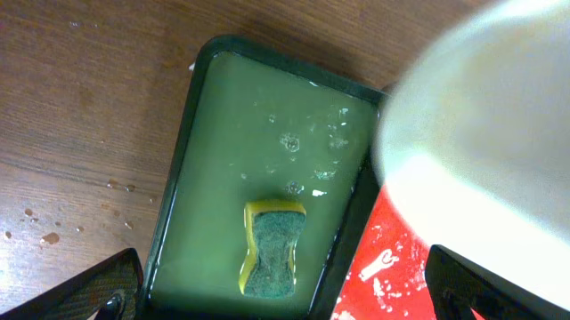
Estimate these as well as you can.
Estimate the gripper-frame move that brings the fingertips to the dark green tray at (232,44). (Unit: centimetres) Answer in a sentence.
Reaching the dark green tray means the fingers travel 4.2 cm to the left, 5.4 cm up and 18.0 cm forward.
What's the straight-line gap from fingertip to the sponge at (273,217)? (Unit: centimetres) Answer in a sentence.
The gap from the gripper tips to the sponge is around 17.3 cm.
